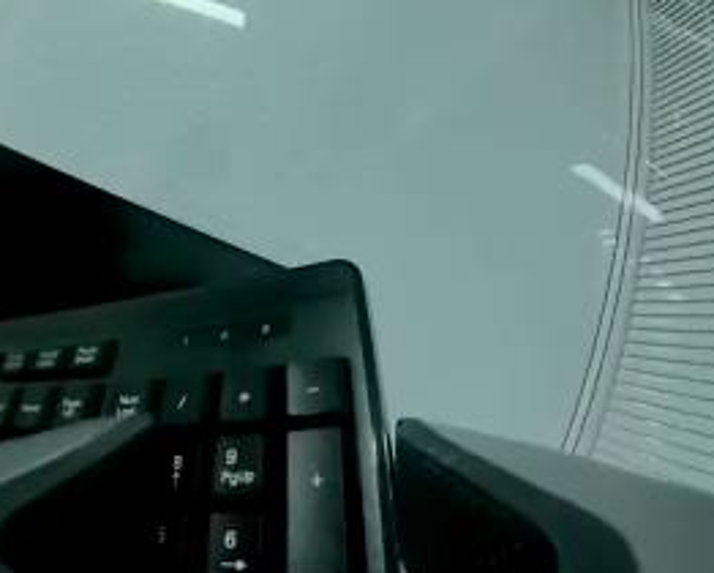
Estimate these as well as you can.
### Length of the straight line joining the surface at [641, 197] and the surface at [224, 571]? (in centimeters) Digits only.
87.0

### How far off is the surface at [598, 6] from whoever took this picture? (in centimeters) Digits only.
74.5

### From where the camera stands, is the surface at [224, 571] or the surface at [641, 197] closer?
surface at [224, 571]

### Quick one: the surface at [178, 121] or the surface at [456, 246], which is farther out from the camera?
surface at [456, 246]

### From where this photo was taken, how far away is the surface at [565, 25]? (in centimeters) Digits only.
71.3

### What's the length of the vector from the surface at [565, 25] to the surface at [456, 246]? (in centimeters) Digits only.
53.7

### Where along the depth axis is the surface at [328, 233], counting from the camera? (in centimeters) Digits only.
58.2

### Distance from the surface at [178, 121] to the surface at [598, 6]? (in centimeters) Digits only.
90.9

